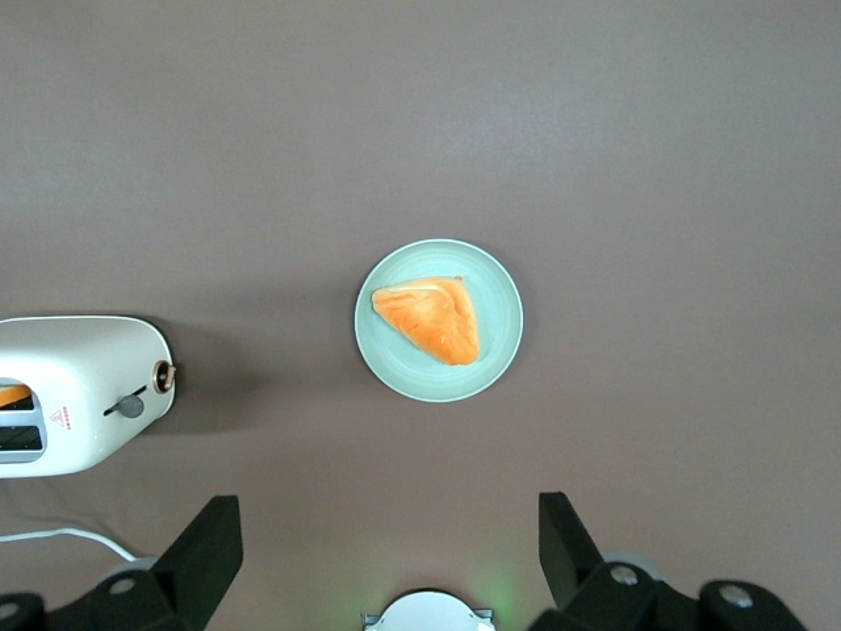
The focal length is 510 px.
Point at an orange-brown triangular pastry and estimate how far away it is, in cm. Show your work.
Pixel: (430, 309)
Edge pixels: (396, 329), (475, 316)
Apparent size = √((475 - 396)² + (329 - 316)²) = 80 px
True size ≈ 9.3 cm
Depth = focal length · true size / apparent size = 510 · 9.3 / 80 = 59.3 cm
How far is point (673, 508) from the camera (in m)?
0.683
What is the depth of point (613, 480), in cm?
67.3
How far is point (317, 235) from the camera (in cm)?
59.6
